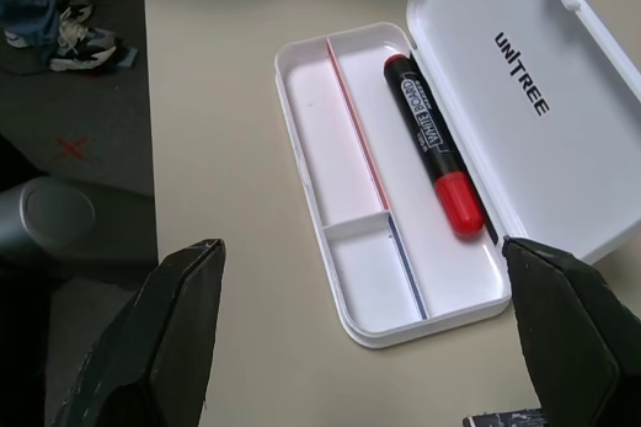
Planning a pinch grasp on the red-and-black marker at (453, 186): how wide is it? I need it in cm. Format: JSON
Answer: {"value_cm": 1.9}
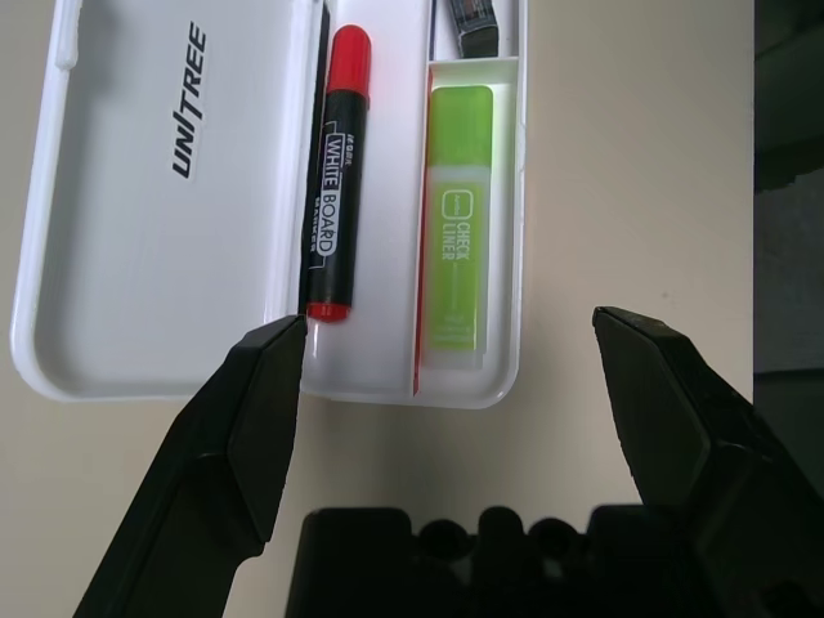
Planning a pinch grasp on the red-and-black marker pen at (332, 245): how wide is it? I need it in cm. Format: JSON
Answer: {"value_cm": 1.6}
